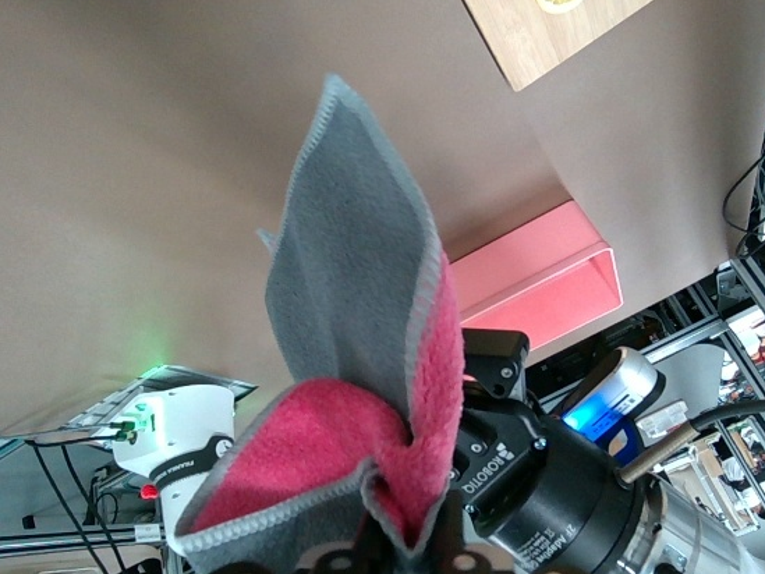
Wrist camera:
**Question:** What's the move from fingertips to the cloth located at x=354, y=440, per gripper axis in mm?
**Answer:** 16 left, then 29 up, then 11 back

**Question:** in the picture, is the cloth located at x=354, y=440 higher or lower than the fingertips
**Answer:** higher

